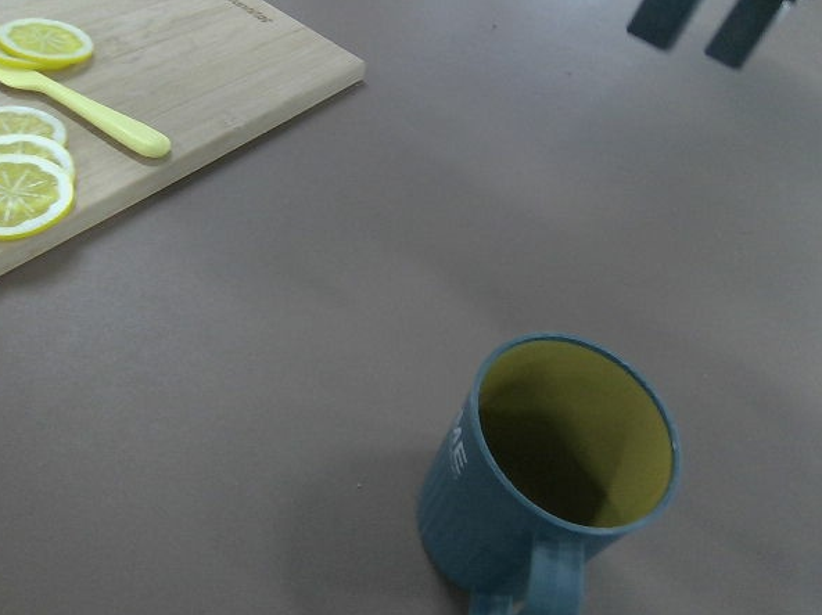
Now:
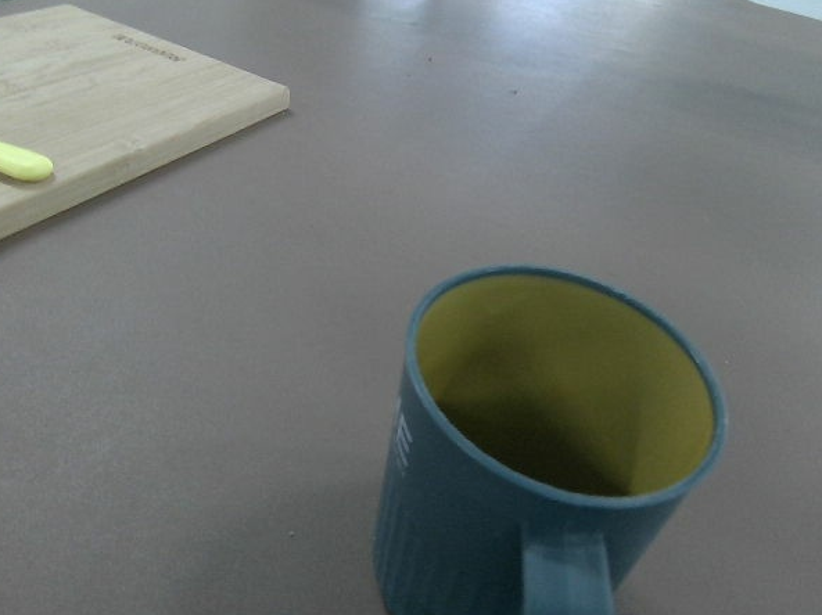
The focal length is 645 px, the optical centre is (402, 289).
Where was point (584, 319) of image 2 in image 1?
[596, 374]
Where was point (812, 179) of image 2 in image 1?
out of view
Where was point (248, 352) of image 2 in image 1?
[328, 333]
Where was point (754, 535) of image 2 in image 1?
[695, 525]
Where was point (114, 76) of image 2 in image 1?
[210, 38]
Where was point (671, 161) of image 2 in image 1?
[703, 168]
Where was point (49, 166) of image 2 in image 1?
[167, 145]
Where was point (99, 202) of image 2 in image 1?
[203, 175]
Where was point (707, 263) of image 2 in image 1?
[712, 282]
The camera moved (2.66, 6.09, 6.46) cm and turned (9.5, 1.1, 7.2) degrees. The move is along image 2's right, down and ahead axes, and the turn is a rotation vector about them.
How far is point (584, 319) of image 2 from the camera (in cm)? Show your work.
Same point in image 1: (596, 374)
Lens distortion: small
Corrected for the turn = (596, 374) rotated by (-9.5, -1.1, -7.2) degrees = (605, 460)
Parallax in y = 460 - 319 = 141 px
Pixels from centre = 460 - 289 = 171 px
Depth = (focal length * move down - pixels from centre * move ahead) / parallax = (645 * 6.09 - 171 * 6.46) / 141 = (3928.05 - 1104.66) / 141 = 2823.39 / 141 = 20.0 cm
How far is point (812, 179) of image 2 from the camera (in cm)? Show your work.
Same point in image 1: out of view, so can't triangulate
Depth by eye ≈ 53.7 cm
